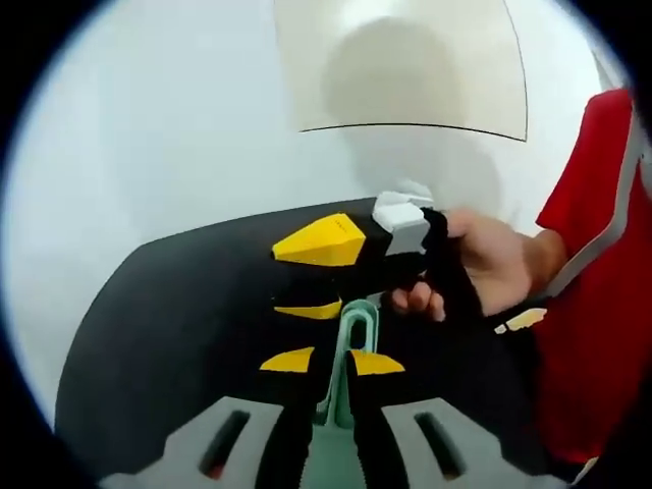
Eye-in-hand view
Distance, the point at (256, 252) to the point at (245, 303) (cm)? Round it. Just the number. 10
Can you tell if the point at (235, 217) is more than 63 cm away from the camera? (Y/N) N
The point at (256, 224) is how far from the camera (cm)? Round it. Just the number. 40
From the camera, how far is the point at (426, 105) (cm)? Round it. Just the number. 33
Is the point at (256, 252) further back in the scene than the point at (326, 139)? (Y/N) N
